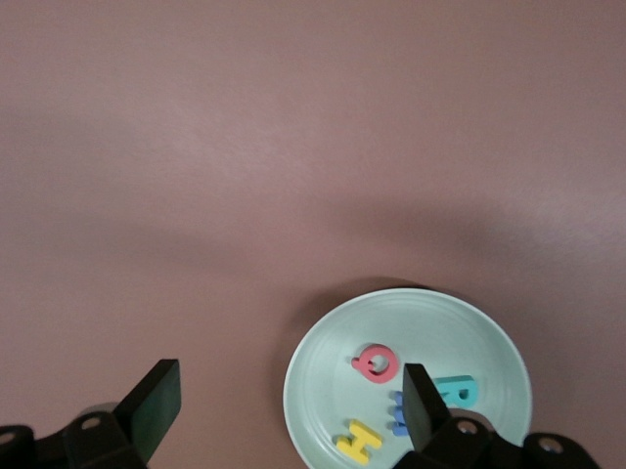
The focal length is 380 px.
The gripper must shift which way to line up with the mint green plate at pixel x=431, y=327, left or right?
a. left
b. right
b. right

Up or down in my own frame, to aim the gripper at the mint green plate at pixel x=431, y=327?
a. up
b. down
b. down

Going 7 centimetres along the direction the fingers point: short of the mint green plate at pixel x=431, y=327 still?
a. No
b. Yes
b. Yes

